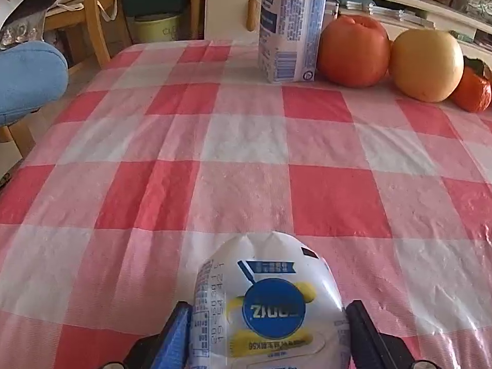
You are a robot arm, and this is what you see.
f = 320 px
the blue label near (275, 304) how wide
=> It measures about 2 cm.
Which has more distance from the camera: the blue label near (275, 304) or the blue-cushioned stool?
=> The blue-cushioned stool sits farther back.
